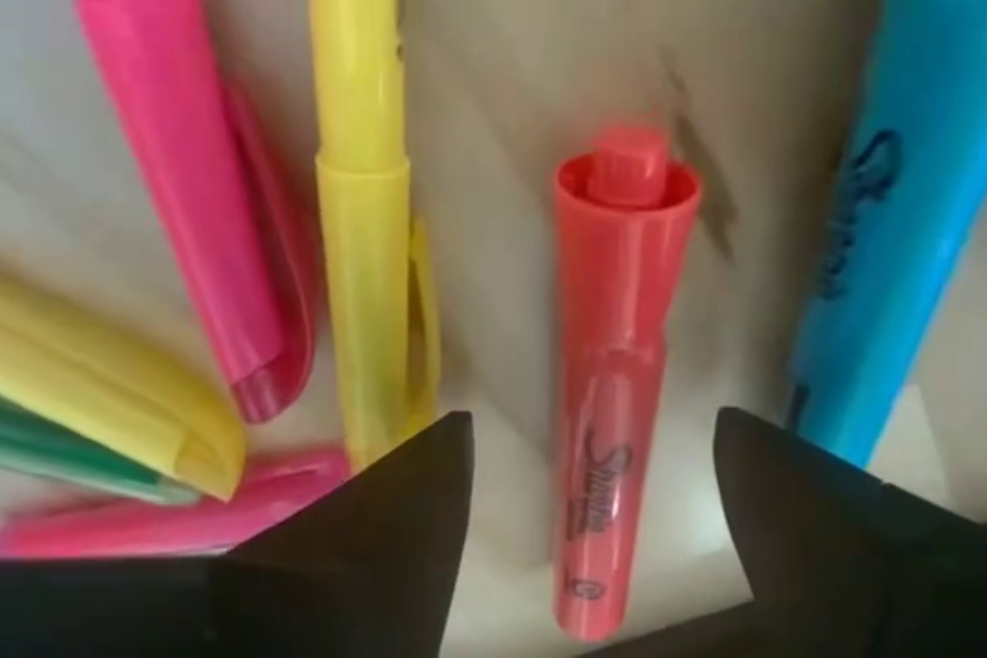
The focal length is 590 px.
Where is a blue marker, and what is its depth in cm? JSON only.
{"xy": [960, 48], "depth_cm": 6.3}
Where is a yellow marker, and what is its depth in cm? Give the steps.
Location: (50, 357)
Edges: (75, 430), (122, 331)
Apparent size = √((122 − 75)² + (430 − 331)²) = 110 px
True size ≈ 1.8 cm
Distance from the camera = focal length × true size / apparent size = 590 × 1.8 / 110 = 9.7 cm
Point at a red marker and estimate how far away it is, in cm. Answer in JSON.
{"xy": [627, 191], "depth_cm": 7.4}
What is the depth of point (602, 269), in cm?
7.9
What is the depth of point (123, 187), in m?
0.081
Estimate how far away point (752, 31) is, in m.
0.074
